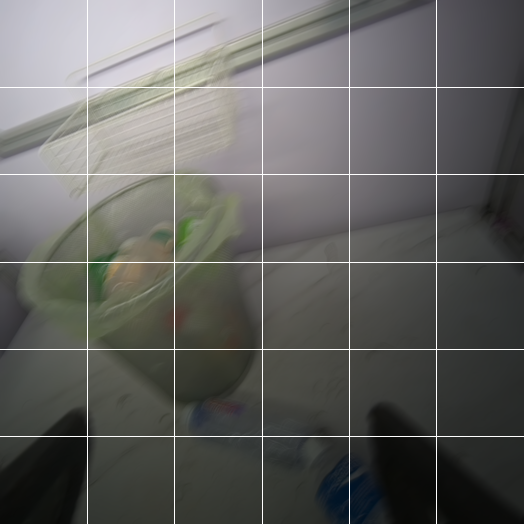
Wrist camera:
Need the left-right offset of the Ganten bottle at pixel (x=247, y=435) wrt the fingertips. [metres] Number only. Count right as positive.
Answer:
0.032
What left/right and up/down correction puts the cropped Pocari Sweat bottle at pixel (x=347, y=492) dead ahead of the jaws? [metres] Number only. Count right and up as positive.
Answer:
(0.131, -0.267)
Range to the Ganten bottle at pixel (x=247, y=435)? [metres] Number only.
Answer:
0.398
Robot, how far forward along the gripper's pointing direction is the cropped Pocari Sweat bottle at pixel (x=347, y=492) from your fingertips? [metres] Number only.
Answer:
0.109
